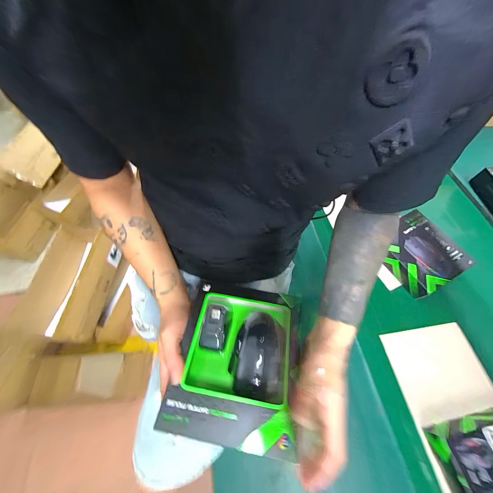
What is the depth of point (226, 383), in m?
0.26
